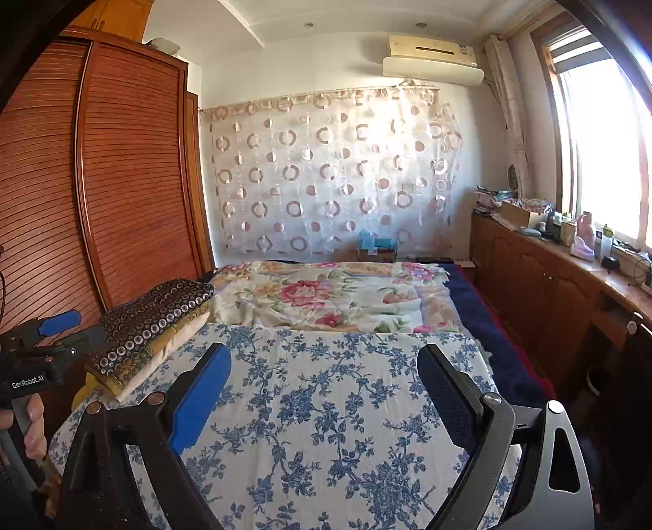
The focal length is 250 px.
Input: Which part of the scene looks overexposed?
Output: The window on the right is washed out by bright daylight.
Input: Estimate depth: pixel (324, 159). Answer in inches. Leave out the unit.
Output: 75.0
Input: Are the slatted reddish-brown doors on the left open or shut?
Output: They are shut.
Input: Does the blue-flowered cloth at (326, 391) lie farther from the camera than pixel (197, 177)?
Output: No
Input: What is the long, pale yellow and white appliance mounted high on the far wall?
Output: It is an air conditioner.
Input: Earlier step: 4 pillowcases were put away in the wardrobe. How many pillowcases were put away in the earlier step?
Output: 4 pillowcases
